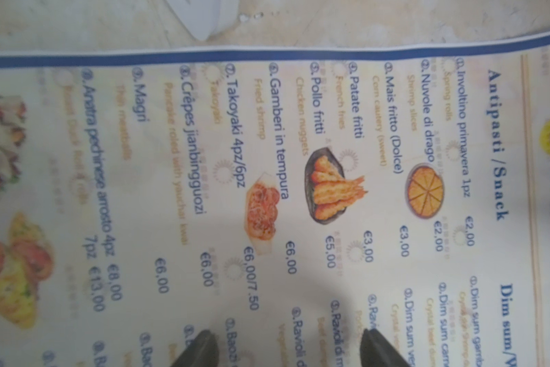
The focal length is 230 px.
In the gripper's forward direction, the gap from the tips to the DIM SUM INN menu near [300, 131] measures 3 cm.
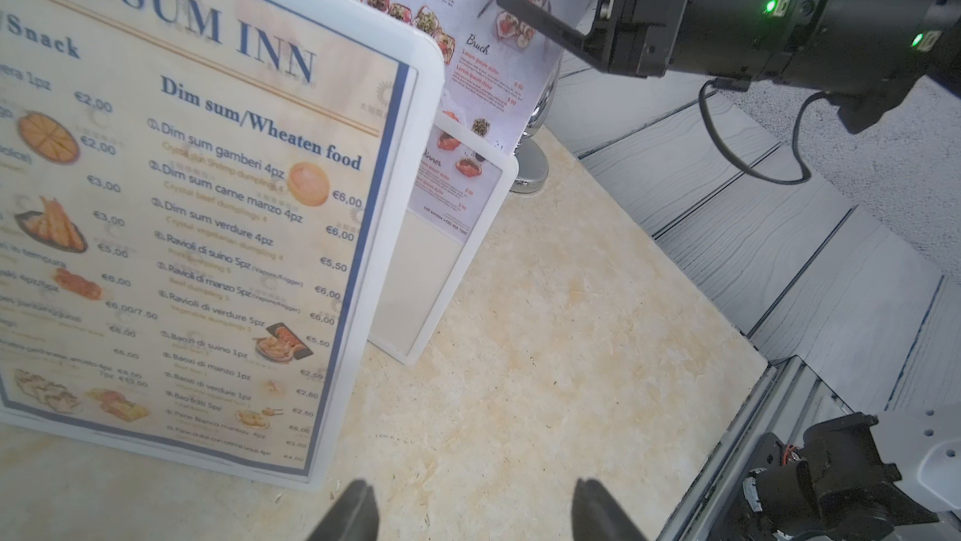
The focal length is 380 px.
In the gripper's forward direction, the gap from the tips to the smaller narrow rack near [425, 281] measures 23 cm.
